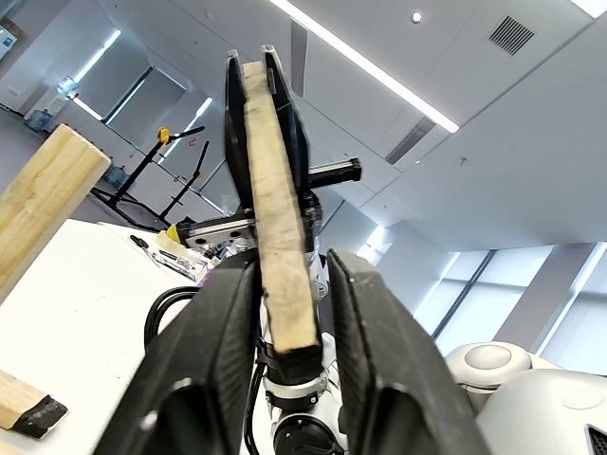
Seen from the camera, point (43, 294) lies at a depth of 16.5 inches.
Point (509, 351) is at a depth of 10.9 inches.
From where the picture was taken, point (280, 133) is about 4.4 inches away.
